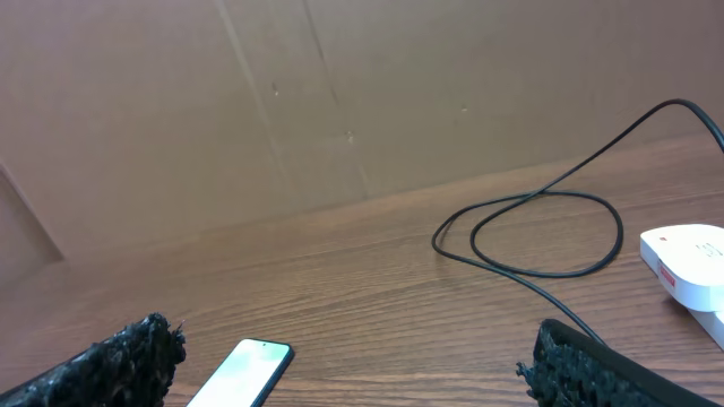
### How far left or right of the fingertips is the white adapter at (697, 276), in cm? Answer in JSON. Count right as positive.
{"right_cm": 22.8}

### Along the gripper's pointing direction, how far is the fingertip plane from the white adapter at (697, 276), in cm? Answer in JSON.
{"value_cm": 13.2}

